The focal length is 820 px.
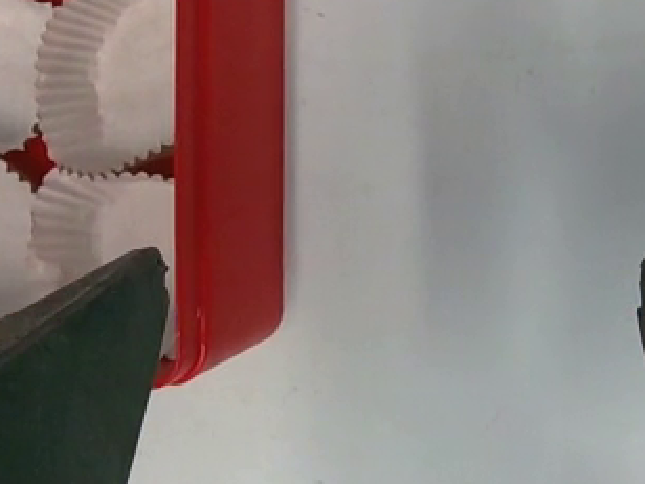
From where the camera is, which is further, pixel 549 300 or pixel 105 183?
pixel 105 183

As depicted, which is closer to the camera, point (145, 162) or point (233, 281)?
point (233, 281)

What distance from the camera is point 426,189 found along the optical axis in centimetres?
27.0

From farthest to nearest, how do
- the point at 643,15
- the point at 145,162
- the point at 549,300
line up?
the point at 145,162
the point at 549,300
the point at 643,15

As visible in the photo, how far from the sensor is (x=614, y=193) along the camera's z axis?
247mm

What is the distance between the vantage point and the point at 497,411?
0.885ft

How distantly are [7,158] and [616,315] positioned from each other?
0.224m

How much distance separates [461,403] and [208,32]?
5.66 inches

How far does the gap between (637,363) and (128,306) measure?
0.573 ft

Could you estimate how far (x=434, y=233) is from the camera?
27.1 cm

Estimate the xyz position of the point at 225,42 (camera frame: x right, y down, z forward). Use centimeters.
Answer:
(-2.9, -6.0, 24.5)

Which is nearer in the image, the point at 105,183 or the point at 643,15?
the point at 643,15

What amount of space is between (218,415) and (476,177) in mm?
130

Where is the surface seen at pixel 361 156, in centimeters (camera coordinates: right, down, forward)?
(1.3, -2.9, 27.7)

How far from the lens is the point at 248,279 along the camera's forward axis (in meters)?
0.270

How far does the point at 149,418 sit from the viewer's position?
32.2 cm

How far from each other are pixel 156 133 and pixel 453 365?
0.126 metres

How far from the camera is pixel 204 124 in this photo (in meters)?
0.239

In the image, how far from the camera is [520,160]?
25.7 centimetres

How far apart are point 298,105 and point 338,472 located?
12.9 centimetres

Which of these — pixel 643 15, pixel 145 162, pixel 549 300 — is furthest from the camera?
pixel 145 162

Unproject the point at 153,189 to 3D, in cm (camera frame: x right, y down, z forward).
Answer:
(-5.5, -1.8, 27.8)

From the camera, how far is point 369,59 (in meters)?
0.272
